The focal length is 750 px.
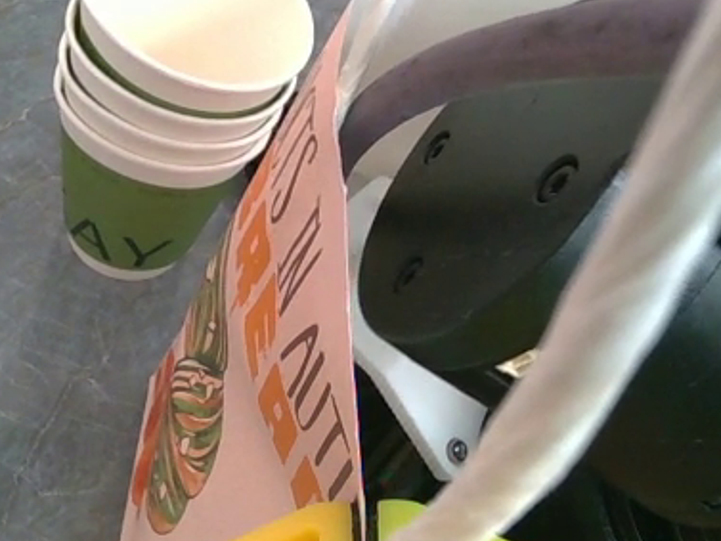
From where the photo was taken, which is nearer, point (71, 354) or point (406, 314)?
point (406, 314)

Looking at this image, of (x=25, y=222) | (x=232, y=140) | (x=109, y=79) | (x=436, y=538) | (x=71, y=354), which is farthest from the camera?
(x=25, y=222)

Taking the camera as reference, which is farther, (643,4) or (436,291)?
(436,291)

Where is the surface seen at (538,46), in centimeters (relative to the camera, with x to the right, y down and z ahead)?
(2.0, -2.6, 8.6)

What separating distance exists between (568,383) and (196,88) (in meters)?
0.219

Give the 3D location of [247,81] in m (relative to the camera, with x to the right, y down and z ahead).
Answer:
(-0.040, -0.068, 0.268)

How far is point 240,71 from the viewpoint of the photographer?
0.269m

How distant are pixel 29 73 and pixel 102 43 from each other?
0.201 metres

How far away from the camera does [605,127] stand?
0.295 feet

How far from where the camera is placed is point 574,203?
8.6 cm

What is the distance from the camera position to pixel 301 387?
117 millimetres

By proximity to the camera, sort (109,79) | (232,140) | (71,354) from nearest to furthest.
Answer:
(109,79), (232,140), (71,354)

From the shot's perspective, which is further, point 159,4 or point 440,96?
point 159,4

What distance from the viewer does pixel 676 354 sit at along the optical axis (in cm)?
9.4

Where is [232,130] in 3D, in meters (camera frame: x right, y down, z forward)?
(-0.048, -0.053, 0.284)

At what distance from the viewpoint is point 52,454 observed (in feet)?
1.064

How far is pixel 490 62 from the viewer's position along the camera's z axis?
9.3 cm

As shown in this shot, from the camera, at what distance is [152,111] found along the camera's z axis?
26.3 cm

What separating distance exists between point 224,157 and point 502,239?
0.729 ft

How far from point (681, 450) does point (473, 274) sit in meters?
0.039

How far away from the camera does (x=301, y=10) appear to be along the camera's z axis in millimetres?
294

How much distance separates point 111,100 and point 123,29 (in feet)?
0.089

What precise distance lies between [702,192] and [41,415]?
332 millimetres
